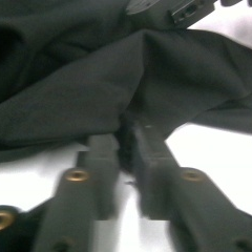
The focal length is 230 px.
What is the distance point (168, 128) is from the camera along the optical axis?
0.359ft

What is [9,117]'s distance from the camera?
8.2 centimetres

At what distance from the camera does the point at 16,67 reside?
87 mm

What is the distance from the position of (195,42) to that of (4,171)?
106 millimetres

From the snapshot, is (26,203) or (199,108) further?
(199,108)

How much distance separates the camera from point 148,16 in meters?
0.107

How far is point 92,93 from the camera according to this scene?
0.094 m

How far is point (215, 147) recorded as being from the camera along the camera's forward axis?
11.9 cm

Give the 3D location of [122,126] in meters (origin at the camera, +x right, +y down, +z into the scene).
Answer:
(-0.002, 0.000, 0.098)

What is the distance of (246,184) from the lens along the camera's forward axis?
121 mm

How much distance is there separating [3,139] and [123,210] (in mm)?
53

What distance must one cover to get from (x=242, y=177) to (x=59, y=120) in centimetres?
9.6

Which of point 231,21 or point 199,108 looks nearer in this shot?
point 199,108

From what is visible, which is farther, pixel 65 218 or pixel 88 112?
pixel 88 112

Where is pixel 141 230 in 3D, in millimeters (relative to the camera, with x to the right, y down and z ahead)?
(6, 44, 96)

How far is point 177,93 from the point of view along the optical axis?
11.7cm

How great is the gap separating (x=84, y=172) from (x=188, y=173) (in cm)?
3.1
